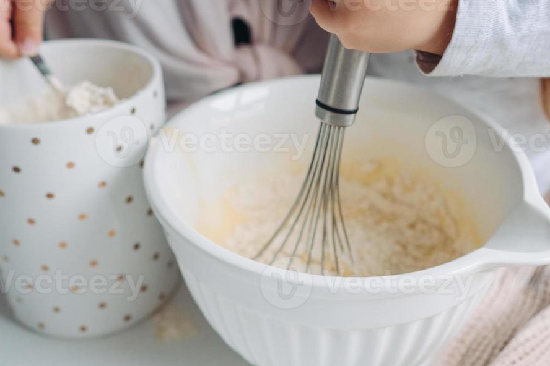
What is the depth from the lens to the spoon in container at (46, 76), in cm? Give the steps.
Opposite edges: (33, 55), (63, 95)
Actual size parallel to the image plane ≈ 3.5 cm
Apparent size = sqrt((63 - 33)^2 + (95 - 55)^2) = 50 px
Focal length ≈ 600 px
Distance = focal length * actual size / apparent size = 600 * 3.5 / 50 = 42.0 cm
